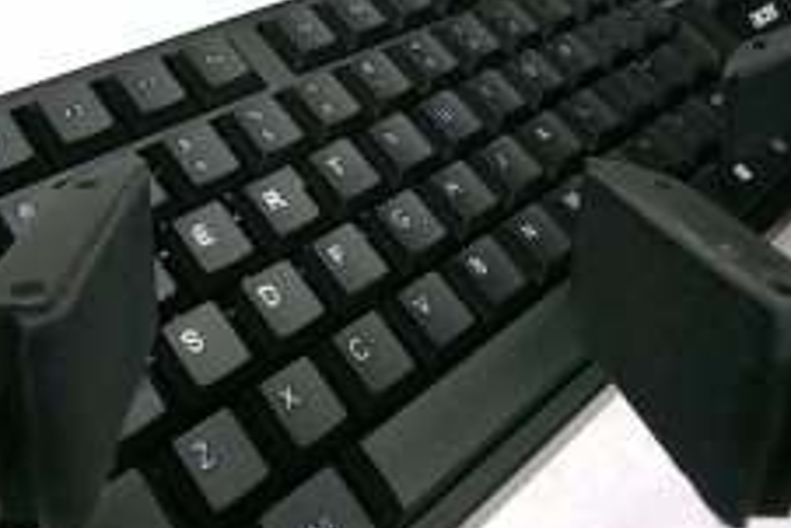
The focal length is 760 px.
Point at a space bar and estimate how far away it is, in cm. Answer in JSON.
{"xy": [435, 438], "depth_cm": 14.5}
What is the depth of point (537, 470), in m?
0.17
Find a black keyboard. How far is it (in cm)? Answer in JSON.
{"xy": [362, 127], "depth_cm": 18.9}
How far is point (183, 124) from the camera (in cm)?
17.2
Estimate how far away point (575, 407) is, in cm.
16.3
